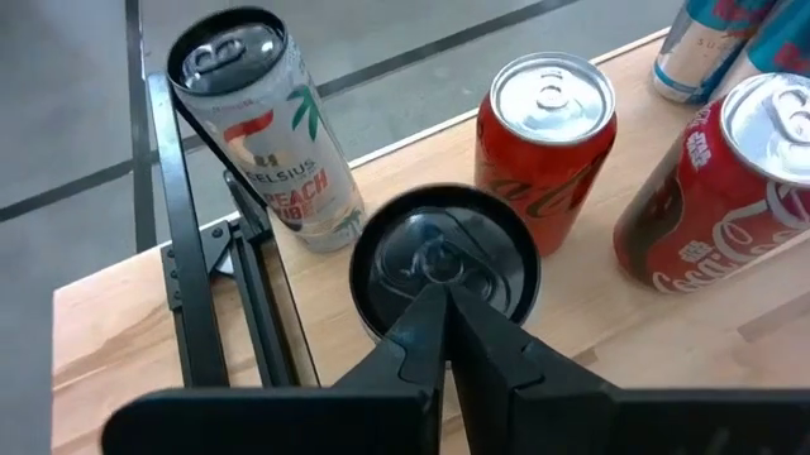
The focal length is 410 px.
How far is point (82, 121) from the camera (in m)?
1.737
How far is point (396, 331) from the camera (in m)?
0.076
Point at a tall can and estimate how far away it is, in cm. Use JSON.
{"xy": [241, 77], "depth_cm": 16.5}
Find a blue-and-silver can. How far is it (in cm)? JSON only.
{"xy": [777, 49], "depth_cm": 23.3}
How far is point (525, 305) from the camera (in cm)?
11.9
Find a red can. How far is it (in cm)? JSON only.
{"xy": [547, 115], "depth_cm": 17.7}
